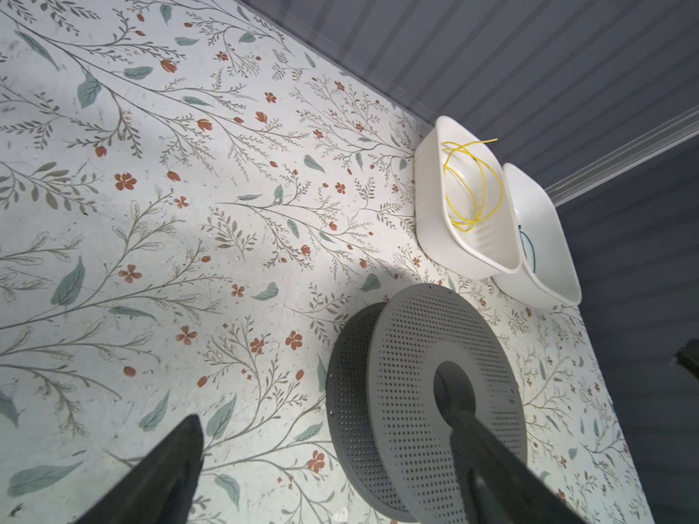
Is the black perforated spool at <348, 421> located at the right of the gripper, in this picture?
Yep
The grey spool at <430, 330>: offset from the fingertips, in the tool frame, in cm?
Right by 10.1 centimeters, down by 9.2 centimeters, forward by 16.0 centimeters
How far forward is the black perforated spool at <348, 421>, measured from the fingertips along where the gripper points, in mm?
113 millimeters
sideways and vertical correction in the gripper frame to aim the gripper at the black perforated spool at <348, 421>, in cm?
Right by 2.1 centimeters, down by 14.8 centimeters
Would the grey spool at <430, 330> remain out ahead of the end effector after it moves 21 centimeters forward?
Nope
